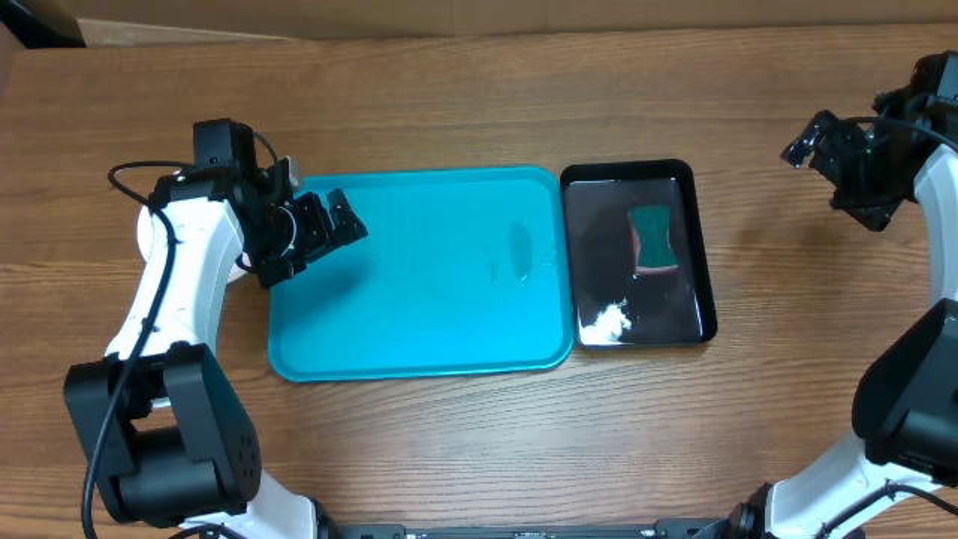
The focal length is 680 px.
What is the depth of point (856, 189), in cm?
73.2
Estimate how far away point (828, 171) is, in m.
0.741
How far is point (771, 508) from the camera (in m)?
0.667
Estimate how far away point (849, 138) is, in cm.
74.2
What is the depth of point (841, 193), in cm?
75.7
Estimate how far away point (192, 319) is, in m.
0.482
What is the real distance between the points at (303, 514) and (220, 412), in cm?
25.6
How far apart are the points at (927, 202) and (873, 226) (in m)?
0.220
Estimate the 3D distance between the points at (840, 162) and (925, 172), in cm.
17.6
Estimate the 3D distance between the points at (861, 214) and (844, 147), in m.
0.081
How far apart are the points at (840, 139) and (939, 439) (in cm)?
38.1
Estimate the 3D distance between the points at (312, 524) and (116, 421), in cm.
29.3
